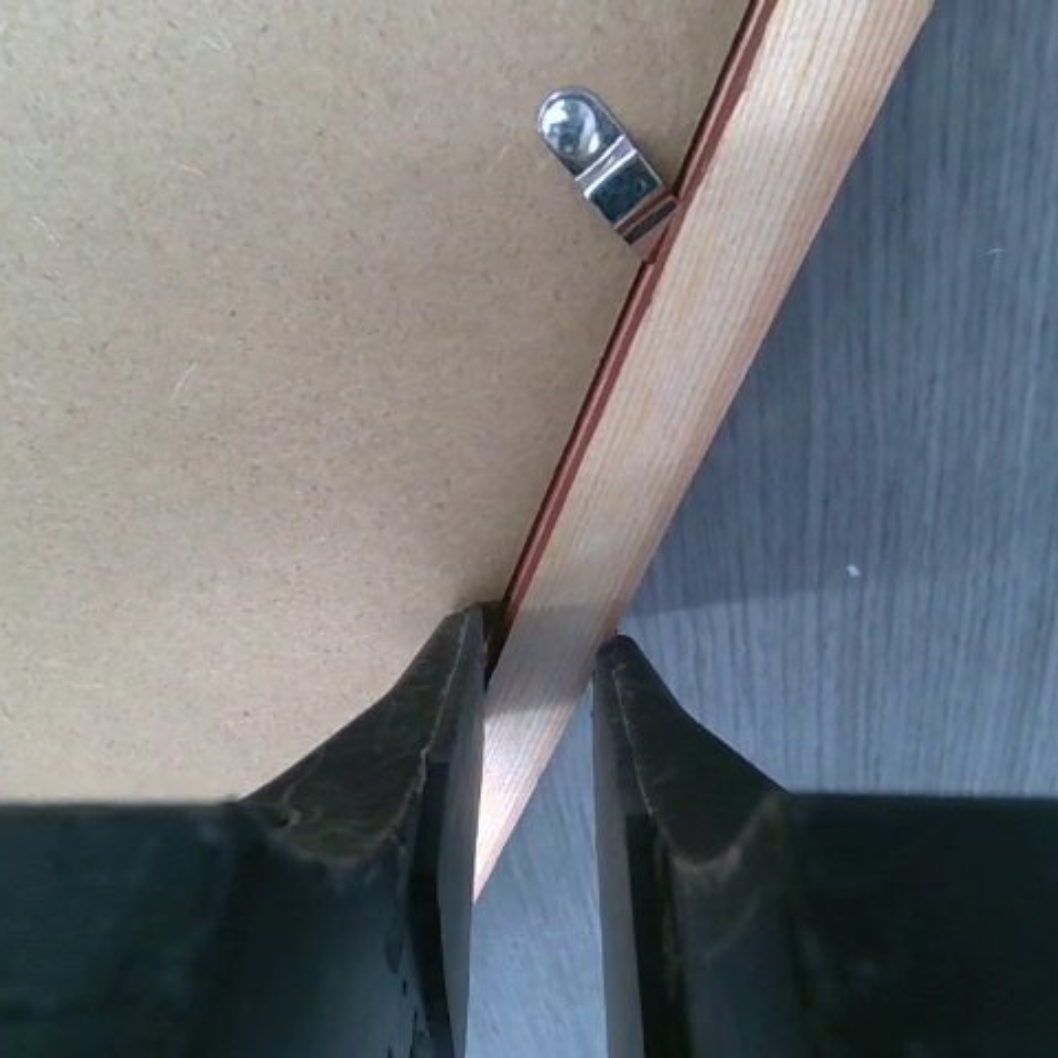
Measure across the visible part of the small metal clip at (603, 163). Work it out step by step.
Real size ≈ 2.1 cm
Endpoints: (552, 96), (658, 234)
Size in the image = √((658 - 552)² + (234 - 96)²) = 174 px
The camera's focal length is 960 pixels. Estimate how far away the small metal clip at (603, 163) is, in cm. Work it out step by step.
Distance from the camera = focal length · real size / size in the image = 960 · 2.1 / 174 = 11.6 cm
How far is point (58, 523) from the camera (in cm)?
15.0
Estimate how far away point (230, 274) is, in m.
0.126
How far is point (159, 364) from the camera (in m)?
0.134
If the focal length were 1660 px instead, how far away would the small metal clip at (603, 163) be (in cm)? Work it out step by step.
Distance from the camera = focal length · real size / size in the image = 1660 · 2.1 / 174 = 20.0 cm
